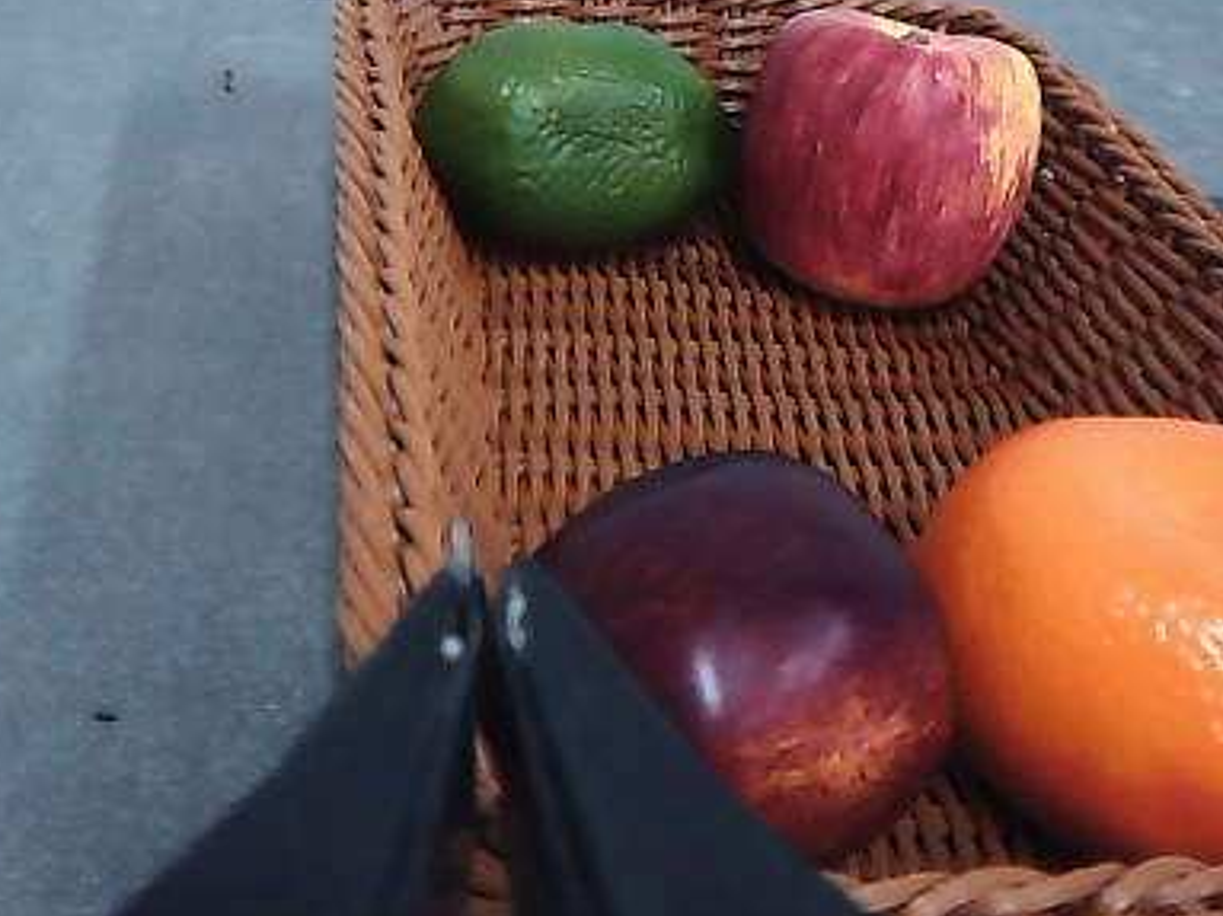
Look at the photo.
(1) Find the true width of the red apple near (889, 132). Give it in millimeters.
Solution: 68 millimeters
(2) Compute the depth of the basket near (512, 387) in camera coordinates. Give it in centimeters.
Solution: 32.8 centimeters
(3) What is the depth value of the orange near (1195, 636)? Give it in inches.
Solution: 8.3 inches
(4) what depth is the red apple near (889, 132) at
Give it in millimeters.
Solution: 335 millimeters
